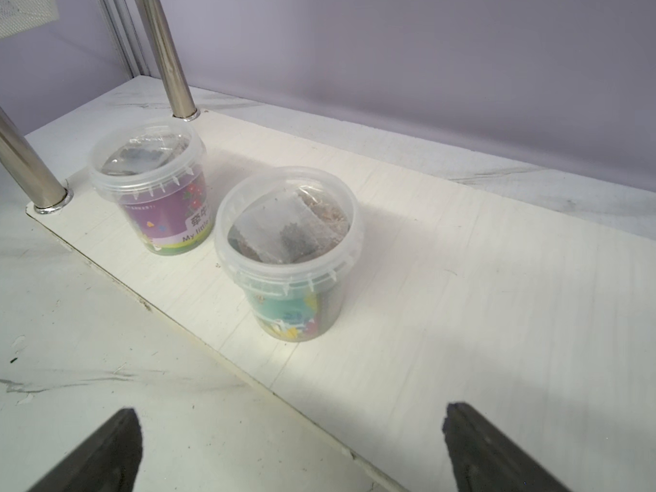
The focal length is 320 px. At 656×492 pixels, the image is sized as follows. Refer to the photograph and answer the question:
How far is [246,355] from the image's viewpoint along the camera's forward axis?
6.79 inches

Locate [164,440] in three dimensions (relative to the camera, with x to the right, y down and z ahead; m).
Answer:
(-0.106, 0.117, 0.201)

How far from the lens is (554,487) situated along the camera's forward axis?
2.73 inches

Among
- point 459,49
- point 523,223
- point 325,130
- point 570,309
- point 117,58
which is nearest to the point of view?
point 570,309

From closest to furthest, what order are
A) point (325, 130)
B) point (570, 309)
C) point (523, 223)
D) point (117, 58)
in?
point (570, 309)
point (523, 223)
point (325, 130)
point (117, 58)

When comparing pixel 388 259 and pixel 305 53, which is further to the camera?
pixel 305 53

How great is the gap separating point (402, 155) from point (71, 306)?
376 millimetres

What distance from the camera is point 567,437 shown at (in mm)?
154

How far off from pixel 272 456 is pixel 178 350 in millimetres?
102

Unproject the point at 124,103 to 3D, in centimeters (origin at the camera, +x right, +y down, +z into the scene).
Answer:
(-35.2, -22.9, 51.4)

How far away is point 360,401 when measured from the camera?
6.29 inches

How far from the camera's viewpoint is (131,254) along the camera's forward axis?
216mm

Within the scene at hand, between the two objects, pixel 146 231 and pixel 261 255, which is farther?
pixel 146 231

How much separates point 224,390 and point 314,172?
157 millimetres

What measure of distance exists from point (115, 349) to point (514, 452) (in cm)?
26.4

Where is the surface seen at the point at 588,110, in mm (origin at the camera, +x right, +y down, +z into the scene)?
(267, -132, 368)

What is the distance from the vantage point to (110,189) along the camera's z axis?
168 mm

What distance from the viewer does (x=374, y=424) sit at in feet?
0.50

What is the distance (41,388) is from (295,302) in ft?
0.73

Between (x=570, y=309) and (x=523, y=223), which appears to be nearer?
(x=570, y=309)

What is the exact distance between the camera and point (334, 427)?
152 millimetres

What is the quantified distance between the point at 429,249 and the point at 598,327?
0.295 ft

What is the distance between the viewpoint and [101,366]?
0.751ft
